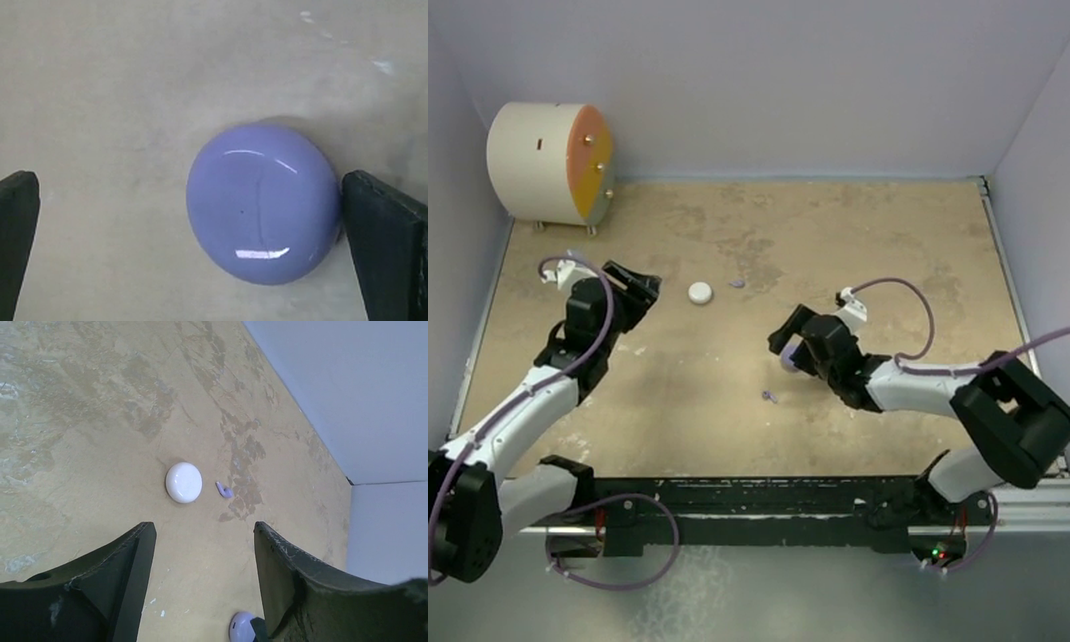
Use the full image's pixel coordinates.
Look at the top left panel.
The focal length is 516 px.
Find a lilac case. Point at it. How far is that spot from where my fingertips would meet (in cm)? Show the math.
Where the fingertips would meet: at (190, 183), depth ≈ 15.0 cm
Lilac case: at (266, 204), depth ≈ 14.8 cm
Ahead = object depth − fingertip depth = 14.8 − 15.0 = -0.2 cm
Right of the fingertips ≈ 2.2 cm
Down from the fingertips ≈ 0.6 cm
Total distance = √(ahead² + right² + down²) = √((-0.2)² + 2.2² + 0.6²) = 2.3 cm
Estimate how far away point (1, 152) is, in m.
0.248
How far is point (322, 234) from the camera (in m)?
0.144
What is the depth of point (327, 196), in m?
0.143
